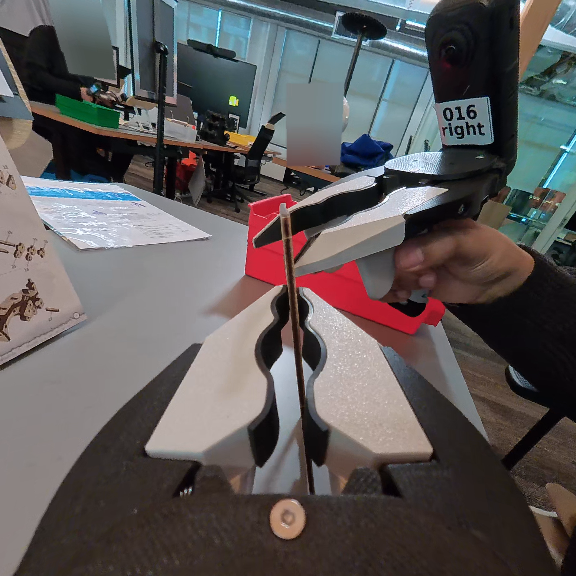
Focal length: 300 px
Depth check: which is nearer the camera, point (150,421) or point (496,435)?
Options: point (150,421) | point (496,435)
point (150,421)
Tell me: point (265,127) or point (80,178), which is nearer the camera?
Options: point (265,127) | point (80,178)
point (80,178)
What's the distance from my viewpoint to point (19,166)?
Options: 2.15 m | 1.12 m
2.15 m
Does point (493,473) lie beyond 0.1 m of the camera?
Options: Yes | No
No
